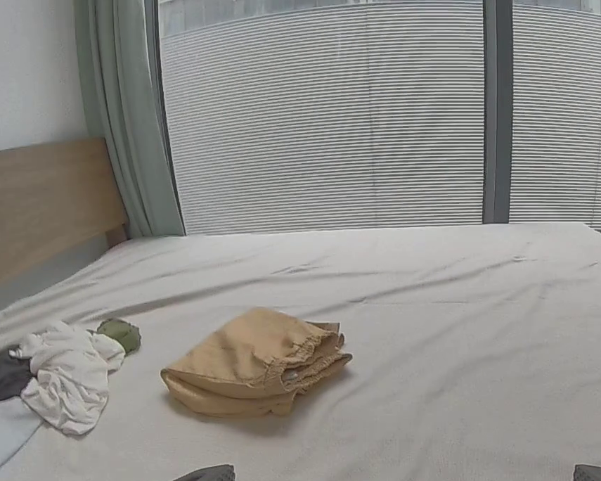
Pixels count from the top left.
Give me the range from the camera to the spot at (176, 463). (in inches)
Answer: 16.6 inches
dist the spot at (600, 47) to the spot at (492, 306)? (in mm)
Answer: 1218 millimetres
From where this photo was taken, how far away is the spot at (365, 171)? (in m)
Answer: 1.478 metres
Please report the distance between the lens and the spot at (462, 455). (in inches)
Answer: 13.3 inches
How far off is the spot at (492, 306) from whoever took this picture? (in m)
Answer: 0.657 metres
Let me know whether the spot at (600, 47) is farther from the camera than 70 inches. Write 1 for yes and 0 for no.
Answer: 0
